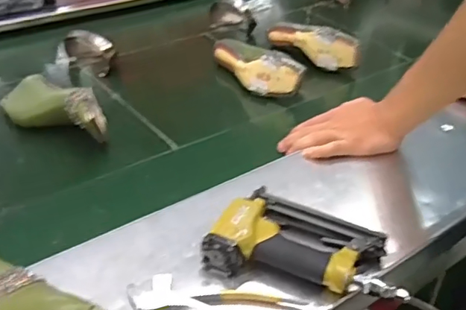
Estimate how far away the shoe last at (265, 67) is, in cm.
97.8
